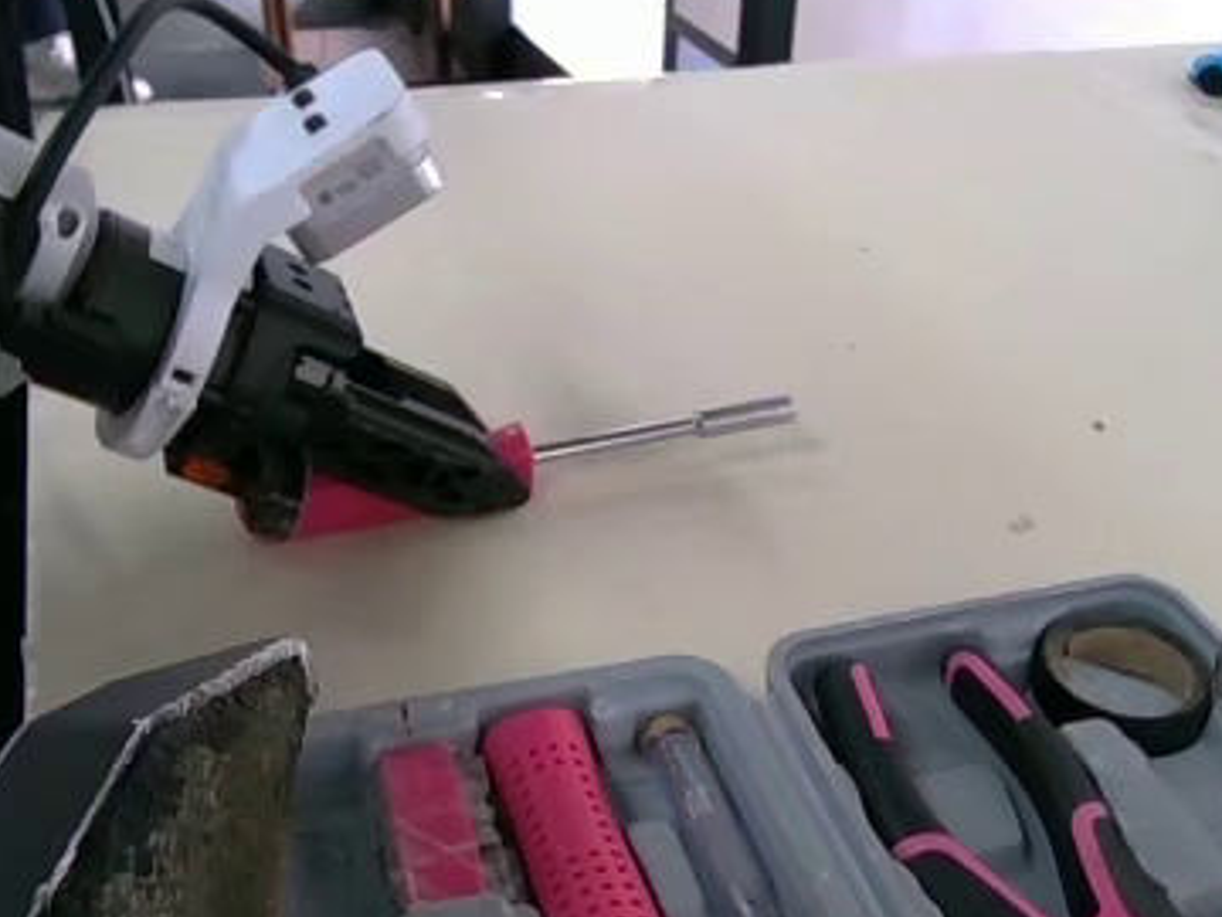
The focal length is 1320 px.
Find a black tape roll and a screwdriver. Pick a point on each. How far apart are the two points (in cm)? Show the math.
Black tape roll: pixel (1108, 636), depth ≈ 33.9 cm
Screwdriver: pixel (341, 507), depth ≈ 38.5 cm
Difference across the image ≈ 21.2 cm
Depth difference = 38.5 - 33.9 = 4.6 cm
Straight-line distance = √(difference across the image² + depth difference²) = √(21.2² + 4.6²) = 21.7 cm
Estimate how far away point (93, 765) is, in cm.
6.9
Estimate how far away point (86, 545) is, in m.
0.383
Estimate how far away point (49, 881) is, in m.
0.062
